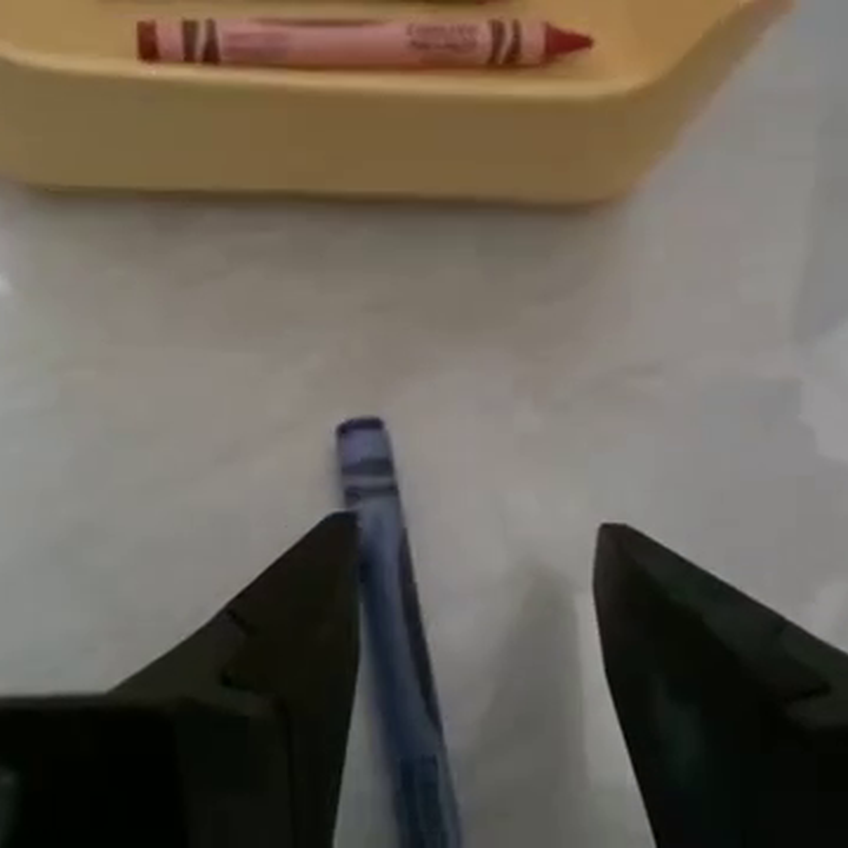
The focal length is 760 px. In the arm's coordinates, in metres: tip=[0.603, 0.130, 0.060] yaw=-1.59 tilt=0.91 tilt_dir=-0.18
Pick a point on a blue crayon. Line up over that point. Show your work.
Blue crayon: at (366, 458)
Going straight down, the gripper lands at: (450, 592)
Gap right in the picture ≈ -0.015 m
Gap up in the picture ≈ 0.020 m
Picture right, in the arm's axes = (cos(yaw), sin(yaw)) = (cos(-1.59), sin(-1.59)) = (-0.019, -1.000)
Picture up, in the arm's axes = (-sin(yaw), cos(yaw)) = (1.000, -0.019)
Move = gap right × picture right + gap up × picture up = -0.015 × (-0.019, -1.000) + 0.020 × (1.000, -0.019) = (0.020, 0.015) m
Target = tip + move = (0.603, 0.130) + (0.020, 0.015) = (0.623, 0.145) m
Length of the move = √(0.020² + 0.015²) = 0.025 m
Lined up to begin with (within 0.02 m)? 0.025 ≥ 0.02, so no
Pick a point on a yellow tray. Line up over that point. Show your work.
Yellow tray: at (74, 116)
Going straight down, the gripper lands at: (450, 592)
Gap right in the picture ≈ -0.067 m
Gap up in the picture ≈ 0.065 m
Picture right, in the arm's axes = (cos(yaw), sin(yaw)) = (cos(-1.59), sin(-1.59)) = (-0.019, -1.000)
Picture up, in the arm's axes = (-sin(yaw), cos(yaw)) = (1.000, -0.019)
Move = gap right × picture right + gap up × picture up = -0.067 × (-0.019, -1.000) + 0.065 × (1.000, -0.019) = (0.066, 0.066) m
Target = tip + move = (0.603, 0.130) + (0.066, 0.066) = (0.669, 0.196) m
Length of the move = √(0.066² + 0.066²) = 0.093 m
Lined up to begin with (within 0.02 m)? 0.093 ≥ 0.02, so no
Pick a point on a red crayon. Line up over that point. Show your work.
Red crayon: at (272, 43)
Going straight down, the gripper lands at: (450, 592)
Gap right in the picture ≈ -0.039 m
Gap up in the picture ≈ 0.096 m
Picture right, in the arm's axes = (cos(yaw), sin(yaw)) = (cos(-1.59), sin(-1.59)) = (-0.019, -1.000)
Picture up, in the arm's axes = (-sin(yaw), cos(yaw)) = (1.000, -0.019)
Move = gap right × picture right + gap up × picture up = -0.039 × (-0.019, -1.000) + 0.096 × (1.000, -0.019) = (0.097, 0.037) m
Target = tip + move = (0.603, 0.130) + (0.097, 0.037) = (0.700, 0.167) m
Length of the move = √(0.097² + 0.037²) = 0.104 m
Lined up to begin with (within 0.02 m)? 0.104 ≥ 0.02, so no
